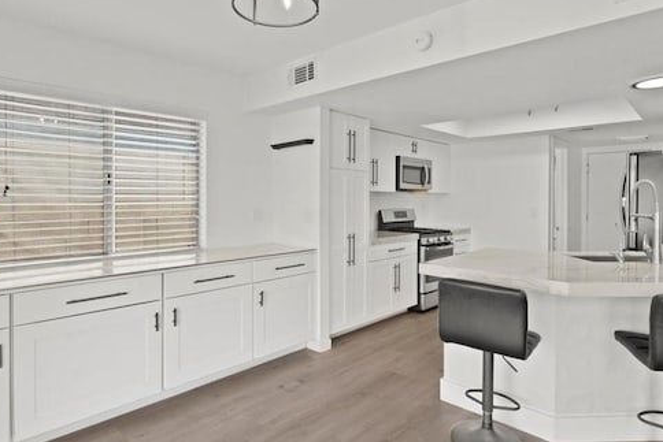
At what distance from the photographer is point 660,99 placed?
329 centimetres

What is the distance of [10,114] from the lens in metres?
2.69

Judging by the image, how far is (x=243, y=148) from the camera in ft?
13.0

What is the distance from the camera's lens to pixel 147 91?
3.27 meters

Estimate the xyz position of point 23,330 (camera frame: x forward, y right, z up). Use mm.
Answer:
(2215, -1616, -574)

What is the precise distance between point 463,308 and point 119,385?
82.6 inches

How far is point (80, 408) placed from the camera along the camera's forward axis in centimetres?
243

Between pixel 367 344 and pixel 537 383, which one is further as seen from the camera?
pixel 367 344

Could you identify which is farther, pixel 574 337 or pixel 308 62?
pixel 308 62

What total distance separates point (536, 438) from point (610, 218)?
487 centimetres

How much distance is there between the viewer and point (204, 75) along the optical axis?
11.9 ft

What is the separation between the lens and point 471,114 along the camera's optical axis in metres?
4.08

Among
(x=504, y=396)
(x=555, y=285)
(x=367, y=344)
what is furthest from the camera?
(x=367, y=344)

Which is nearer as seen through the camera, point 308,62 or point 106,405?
point 106,405

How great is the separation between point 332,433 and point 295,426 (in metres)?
0.24

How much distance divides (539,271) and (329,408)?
5.16 ft

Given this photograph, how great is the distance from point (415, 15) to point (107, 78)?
224 centimetres

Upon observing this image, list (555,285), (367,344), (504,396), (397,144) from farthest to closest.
(397,144)
(367,344)
(504,396)
(555,285)

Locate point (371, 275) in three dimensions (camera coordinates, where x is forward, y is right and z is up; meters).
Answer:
(4.40, 0.42, -0.57)

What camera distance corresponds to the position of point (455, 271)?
2.48 meters

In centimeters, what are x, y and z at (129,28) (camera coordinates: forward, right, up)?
(274, -134, 128)

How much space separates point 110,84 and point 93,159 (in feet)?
1.88

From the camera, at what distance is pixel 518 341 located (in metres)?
2.07
